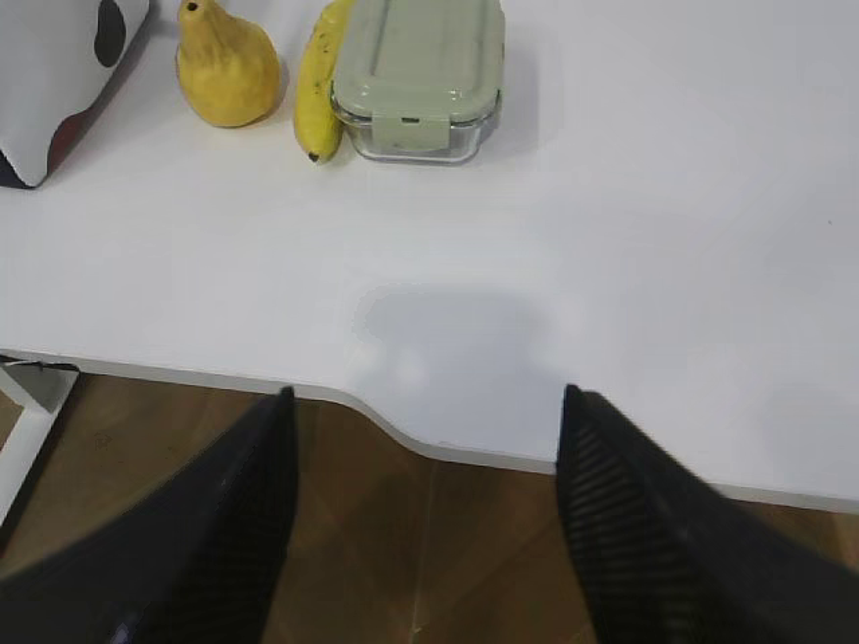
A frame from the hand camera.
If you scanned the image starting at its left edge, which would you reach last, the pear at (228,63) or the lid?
The lid
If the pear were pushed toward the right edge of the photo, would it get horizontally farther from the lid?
No
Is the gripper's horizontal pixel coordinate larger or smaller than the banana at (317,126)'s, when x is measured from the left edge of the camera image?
Larger
